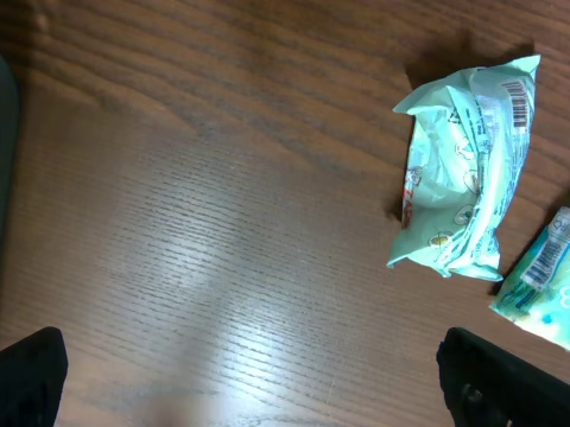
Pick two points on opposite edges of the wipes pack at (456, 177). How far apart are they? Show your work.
Real span ≈ 11.2 cm
Edges: (446, 276), (468, 69)
Span in pixels = √((468 - 446)² + (276 - 69)²) = 208 px
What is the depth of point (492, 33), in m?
0.207
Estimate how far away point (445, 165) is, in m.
0.201
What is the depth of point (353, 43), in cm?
21.3
